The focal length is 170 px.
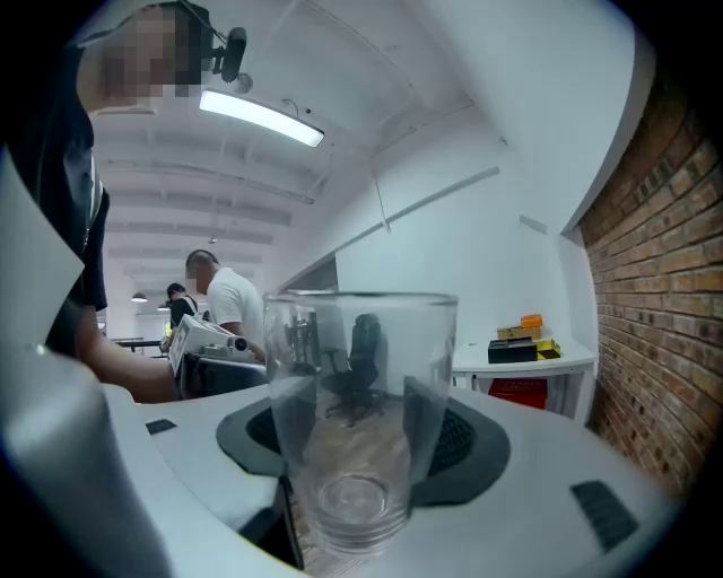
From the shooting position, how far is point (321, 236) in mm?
2782

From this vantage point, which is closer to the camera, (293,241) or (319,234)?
(319,234)

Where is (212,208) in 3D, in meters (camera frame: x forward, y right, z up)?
(2.609, -3.036, 1.687)

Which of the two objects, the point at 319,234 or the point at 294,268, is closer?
the point at 319,234

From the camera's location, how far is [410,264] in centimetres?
168.7

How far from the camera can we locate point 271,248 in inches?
193.01

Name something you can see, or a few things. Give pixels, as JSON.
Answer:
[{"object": "long ceiling strip light", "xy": [261, 119]}]

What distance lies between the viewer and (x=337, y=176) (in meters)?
2.476

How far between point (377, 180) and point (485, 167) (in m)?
1.240

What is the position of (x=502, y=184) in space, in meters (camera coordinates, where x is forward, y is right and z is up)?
(1.032, 1.146, 0.876)

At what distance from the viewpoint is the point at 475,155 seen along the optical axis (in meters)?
1.115

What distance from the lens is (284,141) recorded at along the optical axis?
5.871 ft

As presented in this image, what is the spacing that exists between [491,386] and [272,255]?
5.554 m

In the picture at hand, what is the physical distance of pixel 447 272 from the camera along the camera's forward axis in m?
1.418

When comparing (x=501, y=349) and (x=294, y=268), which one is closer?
(x=501, y=349)

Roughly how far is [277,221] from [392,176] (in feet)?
9.817

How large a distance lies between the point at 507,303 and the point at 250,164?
3.638 m

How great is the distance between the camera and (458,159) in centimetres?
122.6
